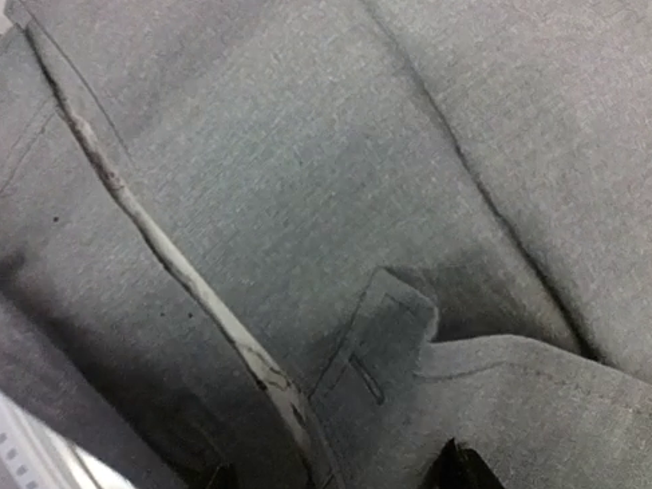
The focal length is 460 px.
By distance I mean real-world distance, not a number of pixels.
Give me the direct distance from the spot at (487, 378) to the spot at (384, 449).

0.031m

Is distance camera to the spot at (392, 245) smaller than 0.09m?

No

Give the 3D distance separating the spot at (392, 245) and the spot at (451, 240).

0.016m

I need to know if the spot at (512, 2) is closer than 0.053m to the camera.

No

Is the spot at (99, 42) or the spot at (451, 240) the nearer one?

The spot at (451, 240)

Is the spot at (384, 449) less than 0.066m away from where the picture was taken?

No

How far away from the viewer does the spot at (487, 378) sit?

0.102m

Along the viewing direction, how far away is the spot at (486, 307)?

0.116m

